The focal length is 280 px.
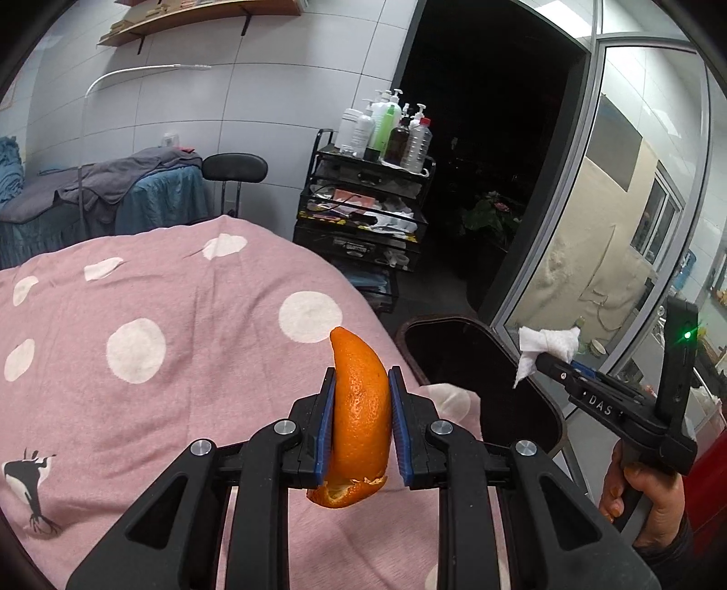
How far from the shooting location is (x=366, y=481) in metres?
0.085

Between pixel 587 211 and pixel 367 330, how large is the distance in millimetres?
1722

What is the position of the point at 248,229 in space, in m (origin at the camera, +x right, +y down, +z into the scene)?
(-0.183, -0.118, 0.400)

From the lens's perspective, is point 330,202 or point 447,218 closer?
point 330,202

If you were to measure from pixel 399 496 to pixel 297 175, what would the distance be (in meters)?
1.294

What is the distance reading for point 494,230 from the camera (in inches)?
79.95

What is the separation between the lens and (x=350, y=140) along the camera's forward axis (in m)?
0.808

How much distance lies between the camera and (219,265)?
0.302 metres

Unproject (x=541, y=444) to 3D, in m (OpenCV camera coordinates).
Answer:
(0.282, 0.224, 0.338)

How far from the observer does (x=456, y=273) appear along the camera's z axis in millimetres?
2454

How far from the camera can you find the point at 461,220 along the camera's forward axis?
2016mm

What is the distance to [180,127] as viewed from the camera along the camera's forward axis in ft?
3.111

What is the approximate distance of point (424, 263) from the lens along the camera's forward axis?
8.127 feet

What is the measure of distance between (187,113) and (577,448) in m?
2.431

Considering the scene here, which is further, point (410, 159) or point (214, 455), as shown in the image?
point (410, 159)

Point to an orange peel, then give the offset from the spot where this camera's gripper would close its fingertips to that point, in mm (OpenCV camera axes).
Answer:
[361, 409], offset (-1, 3, -34)

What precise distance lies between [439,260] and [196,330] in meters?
2.589

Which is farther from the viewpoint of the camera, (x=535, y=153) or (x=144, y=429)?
(x=535, y=153)
